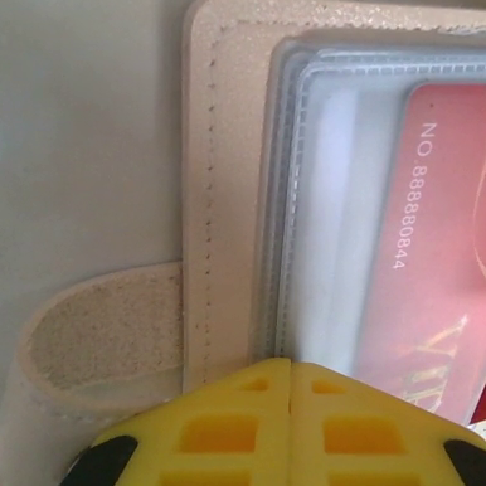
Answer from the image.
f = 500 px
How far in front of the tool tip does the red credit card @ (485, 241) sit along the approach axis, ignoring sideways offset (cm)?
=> Roughly 1.3 cm.
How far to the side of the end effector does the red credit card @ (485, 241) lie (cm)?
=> Right 3.7 cm.
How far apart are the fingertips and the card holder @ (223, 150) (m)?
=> Roughly 0.049 m.
